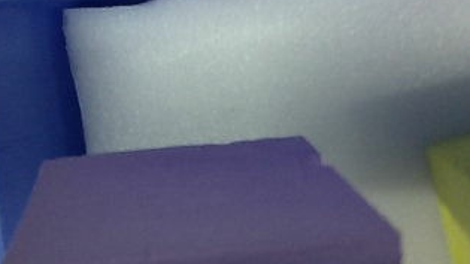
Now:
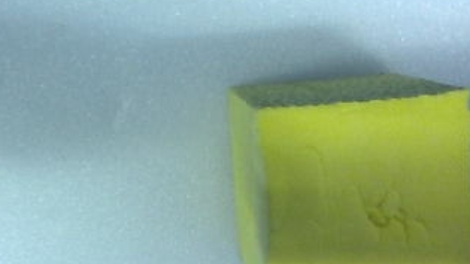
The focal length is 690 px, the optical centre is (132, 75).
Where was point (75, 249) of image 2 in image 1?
out of view
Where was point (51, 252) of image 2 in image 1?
out of view
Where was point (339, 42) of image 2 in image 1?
out of view
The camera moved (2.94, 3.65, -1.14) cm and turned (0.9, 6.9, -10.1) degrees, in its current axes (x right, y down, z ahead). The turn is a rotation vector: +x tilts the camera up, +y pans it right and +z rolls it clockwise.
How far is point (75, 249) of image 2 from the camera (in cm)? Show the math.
Same point in image 1: out of view, so can't triangulate
Estimated depth ≈ 25.7 cm
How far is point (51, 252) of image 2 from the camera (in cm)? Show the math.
Same point in image 1: out of view, so can't triangulate
Estimated depth ≈ 25.7 cm
